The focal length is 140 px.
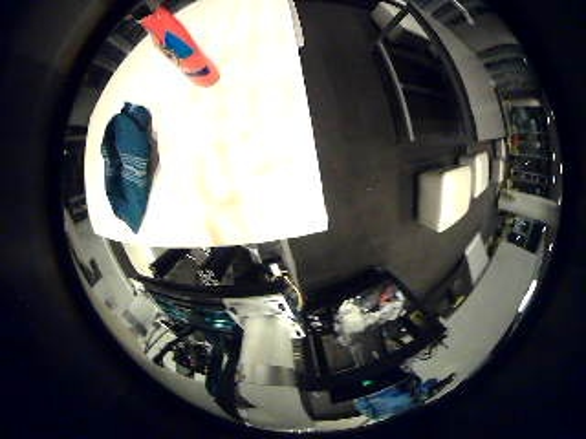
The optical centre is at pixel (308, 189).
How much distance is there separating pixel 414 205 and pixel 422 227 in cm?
28.2

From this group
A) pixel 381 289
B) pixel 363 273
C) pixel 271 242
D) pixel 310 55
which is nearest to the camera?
pixel 271 242

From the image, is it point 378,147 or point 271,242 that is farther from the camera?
point 378,147

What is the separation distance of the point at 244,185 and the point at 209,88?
219mm

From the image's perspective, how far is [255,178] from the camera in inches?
9.37

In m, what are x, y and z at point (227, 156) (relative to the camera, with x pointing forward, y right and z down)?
(0.228, -0.154, -0.042)

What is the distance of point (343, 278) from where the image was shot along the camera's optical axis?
36.98 inches

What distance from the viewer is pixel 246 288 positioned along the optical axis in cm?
22.8

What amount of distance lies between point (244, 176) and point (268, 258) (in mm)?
508

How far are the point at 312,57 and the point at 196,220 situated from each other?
46.77 inches

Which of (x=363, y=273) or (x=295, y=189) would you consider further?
(x=363, y=273)

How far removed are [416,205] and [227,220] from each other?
1.318m

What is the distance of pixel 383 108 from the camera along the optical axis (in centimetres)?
92.4

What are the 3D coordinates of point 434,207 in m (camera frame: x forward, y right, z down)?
(0.813, 0.924, 0.212)

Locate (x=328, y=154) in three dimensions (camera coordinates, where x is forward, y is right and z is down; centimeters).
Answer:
(86.7, 10.5, -15.8)

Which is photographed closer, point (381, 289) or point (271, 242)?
point (271, 242)

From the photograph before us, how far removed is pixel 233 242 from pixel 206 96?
0.304 meters

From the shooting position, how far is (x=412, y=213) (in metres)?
1.013

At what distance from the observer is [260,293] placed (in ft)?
0.695

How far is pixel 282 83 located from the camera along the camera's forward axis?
232 millimetres

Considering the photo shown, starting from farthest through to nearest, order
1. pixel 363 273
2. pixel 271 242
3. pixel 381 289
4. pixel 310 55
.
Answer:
pixel 363 273 → pixel 310 55 → pixel 381 289 → pixel 271 242

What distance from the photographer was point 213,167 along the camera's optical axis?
0.225 metres

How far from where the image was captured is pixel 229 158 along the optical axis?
0.228 metres
